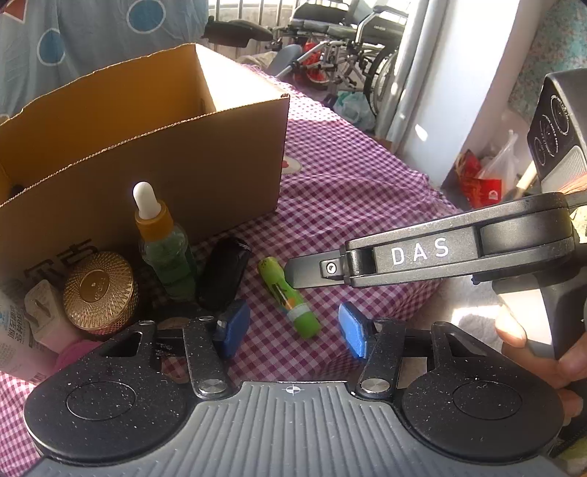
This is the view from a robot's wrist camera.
the gold tin located at (97, 289)–the open cardboard box located at (183, 165) distance = 9.0 centimeters.
distance the wheelchair located at (348, 47) to the dropper bottle located at (161, 241) = 114.3 centimeters.
nearer the camera, the open cardboard box located at (183, 165) or the wheelchair located at (348, 47) = The open cardboard box.
the spot at (363, 201) z-depth = 26.0 centimeters.
